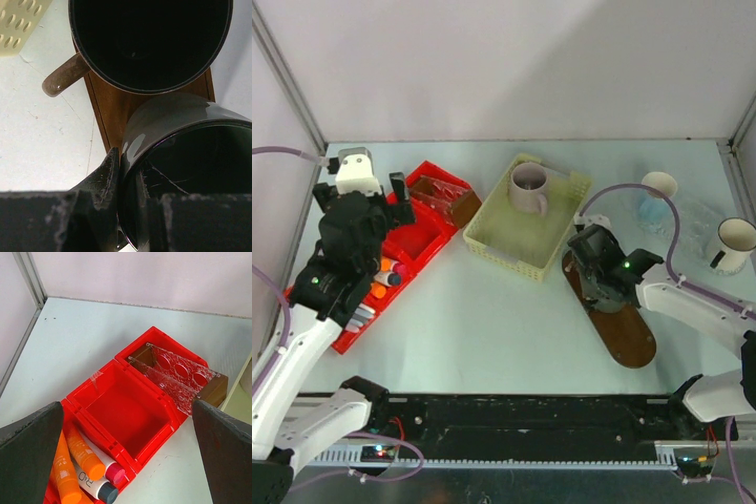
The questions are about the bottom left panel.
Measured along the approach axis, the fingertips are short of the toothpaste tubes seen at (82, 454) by 2 in.
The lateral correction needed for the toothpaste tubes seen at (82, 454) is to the left.
